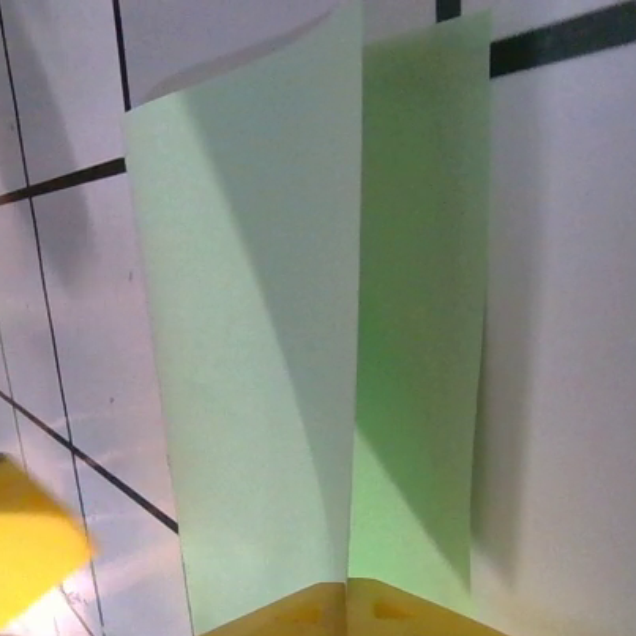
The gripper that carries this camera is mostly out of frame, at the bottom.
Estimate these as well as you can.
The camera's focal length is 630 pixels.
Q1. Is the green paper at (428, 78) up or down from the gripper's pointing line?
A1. Up.

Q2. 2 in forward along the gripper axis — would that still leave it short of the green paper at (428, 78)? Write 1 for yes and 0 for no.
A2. 0

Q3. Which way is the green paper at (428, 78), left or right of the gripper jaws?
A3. Right.

